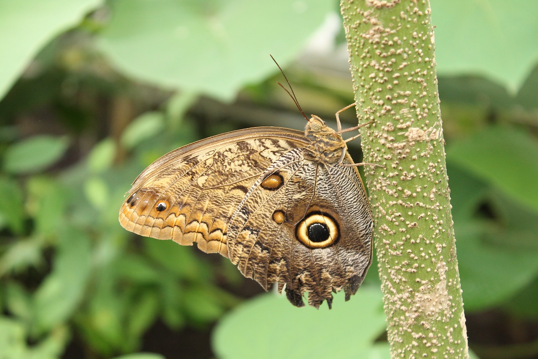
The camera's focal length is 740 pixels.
The direct distance between the owl butterfly at x=263, y=207 and the point at x=358, y=195 works out to 30 mm.
Relative to the camera, the owl butterfly at x=263, y=207 sits at a depth of 214 mm.
Taking depth into account, the point at x=426, y=271 and the point at x=238, y=195 are 73 mm apart.
The estimated depth of the point at x=238, y=195 from the camera is 215 mm.
Measured from the camera, the closer of the point at x=426, y=271 and the point at x=358, y=195 is the point at x=426, y=271.
The point at x=357, y=189 has a depth from the camera of 200 mm.
